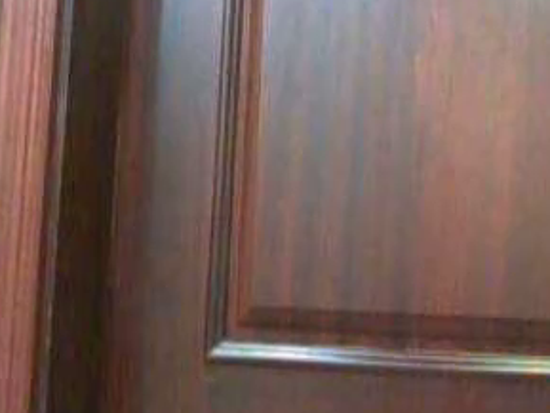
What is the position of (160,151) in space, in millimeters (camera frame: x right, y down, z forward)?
(-128, -46, 760)

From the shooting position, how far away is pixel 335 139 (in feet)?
2.32

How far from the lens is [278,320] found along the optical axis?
0.69 meters

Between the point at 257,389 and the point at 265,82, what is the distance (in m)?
0.27

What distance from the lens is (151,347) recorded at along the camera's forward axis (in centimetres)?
72.5

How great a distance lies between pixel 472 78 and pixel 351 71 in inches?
5.43

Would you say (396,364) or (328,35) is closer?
(396,364)

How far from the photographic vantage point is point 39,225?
2.143 feet

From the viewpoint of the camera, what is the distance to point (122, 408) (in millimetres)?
721

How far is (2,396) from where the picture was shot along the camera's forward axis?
0.63 meters

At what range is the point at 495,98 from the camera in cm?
66.7

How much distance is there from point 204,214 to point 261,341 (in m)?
0.13

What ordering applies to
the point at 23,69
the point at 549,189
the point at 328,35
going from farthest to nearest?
the point at 328,35 → the point at 23,69 → the point at 549,189

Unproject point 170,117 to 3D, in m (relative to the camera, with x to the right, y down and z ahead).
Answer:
(-0.117, -0.076, 0.764)

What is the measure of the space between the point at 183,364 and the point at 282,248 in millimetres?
149

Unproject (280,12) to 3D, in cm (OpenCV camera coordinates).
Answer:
(1.1, -16.9, 75.2)

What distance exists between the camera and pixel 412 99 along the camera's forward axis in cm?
69.2

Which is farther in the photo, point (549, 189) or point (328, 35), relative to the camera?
point (328, 35)

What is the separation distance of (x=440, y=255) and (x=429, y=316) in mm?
52

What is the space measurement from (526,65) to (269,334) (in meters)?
0.36

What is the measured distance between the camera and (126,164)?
30.03 inches

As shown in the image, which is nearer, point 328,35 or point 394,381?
point 394,381

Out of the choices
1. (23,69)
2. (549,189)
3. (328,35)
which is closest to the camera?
(549,189)
